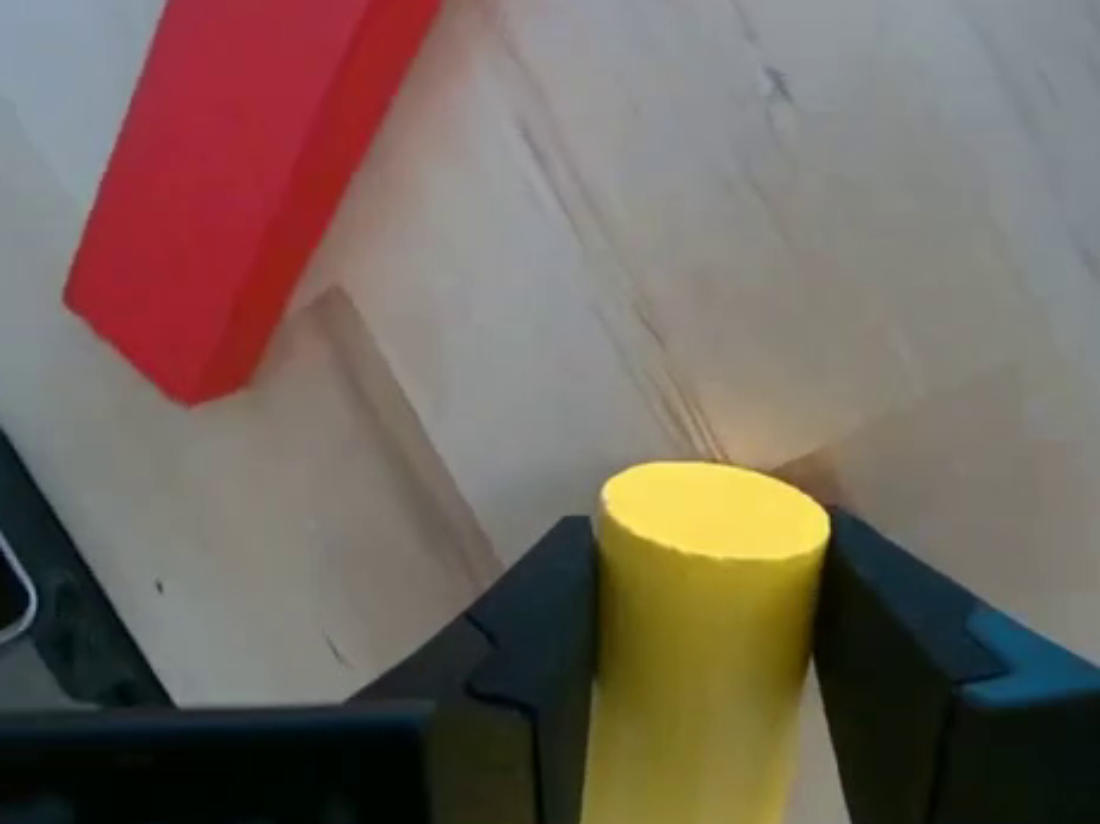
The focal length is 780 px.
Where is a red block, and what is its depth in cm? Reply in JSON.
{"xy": [282, 53], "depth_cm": 9.4}
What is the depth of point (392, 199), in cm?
10.3
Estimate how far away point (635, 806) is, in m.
0.09
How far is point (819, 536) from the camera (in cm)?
8.7
